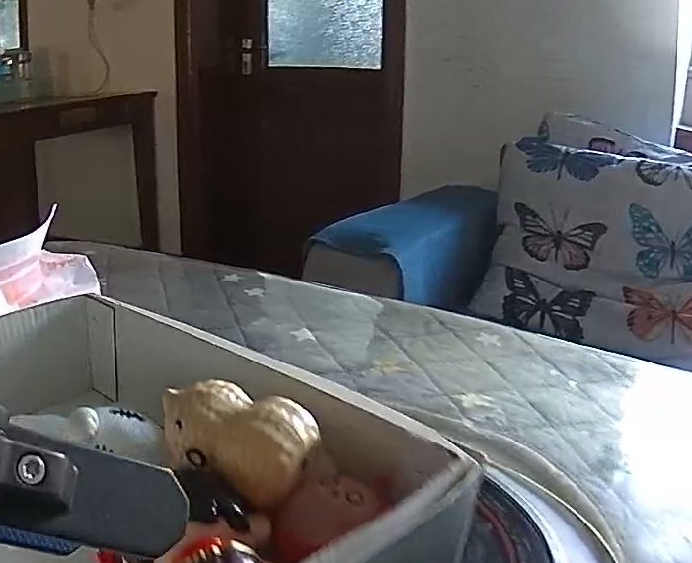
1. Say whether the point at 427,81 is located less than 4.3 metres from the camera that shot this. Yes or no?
Yes.
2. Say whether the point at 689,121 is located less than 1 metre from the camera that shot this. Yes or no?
No.
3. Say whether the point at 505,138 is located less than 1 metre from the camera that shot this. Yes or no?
No.
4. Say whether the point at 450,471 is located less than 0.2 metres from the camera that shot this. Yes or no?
No.
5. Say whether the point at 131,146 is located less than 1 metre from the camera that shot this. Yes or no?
No.
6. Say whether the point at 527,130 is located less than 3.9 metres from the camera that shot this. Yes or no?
Yes.
